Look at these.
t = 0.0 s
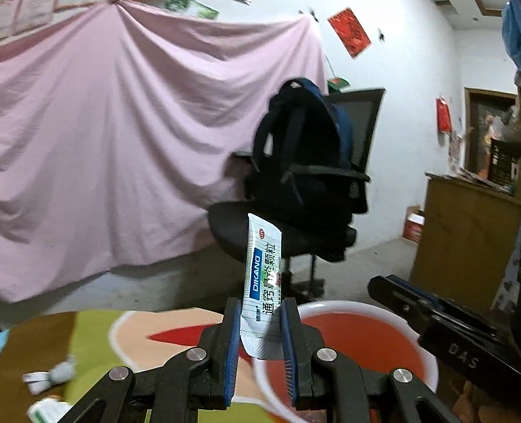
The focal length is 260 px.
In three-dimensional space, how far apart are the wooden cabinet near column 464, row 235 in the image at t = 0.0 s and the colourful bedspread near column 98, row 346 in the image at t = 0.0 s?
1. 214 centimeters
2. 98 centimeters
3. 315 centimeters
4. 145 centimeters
2

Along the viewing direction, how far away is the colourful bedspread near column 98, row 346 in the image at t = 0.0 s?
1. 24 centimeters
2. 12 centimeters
1

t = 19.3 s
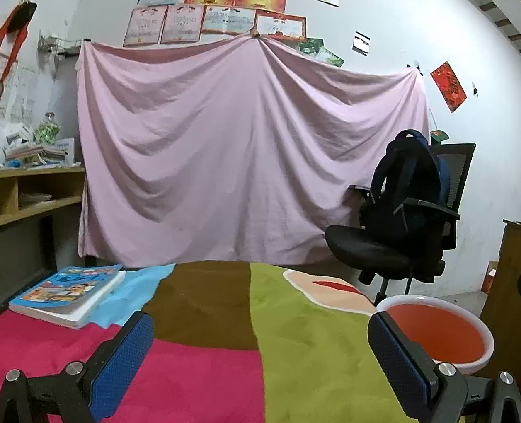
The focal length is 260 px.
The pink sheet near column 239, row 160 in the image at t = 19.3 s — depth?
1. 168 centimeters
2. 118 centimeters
2

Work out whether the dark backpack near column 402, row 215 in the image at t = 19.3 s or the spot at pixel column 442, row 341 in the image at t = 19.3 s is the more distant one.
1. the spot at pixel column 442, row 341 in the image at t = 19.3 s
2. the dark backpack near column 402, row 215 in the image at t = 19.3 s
2

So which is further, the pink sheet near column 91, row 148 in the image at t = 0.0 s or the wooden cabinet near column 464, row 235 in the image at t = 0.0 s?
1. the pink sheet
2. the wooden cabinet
1

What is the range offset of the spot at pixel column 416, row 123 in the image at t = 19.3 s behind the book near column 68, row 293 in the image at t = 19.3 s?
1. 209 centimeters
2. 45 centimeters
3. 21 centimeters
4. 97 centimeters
4

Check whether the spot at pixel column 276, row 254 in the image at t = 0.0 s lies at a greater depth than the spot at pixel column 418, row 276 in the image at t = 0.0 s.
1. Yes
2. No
2

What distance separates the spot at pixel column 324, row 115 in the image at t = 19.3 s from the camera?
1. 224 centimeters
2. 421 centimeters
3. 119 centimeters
3

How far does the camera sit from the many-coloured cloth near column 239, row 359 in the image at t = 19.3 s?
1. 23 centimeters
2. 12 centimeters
1

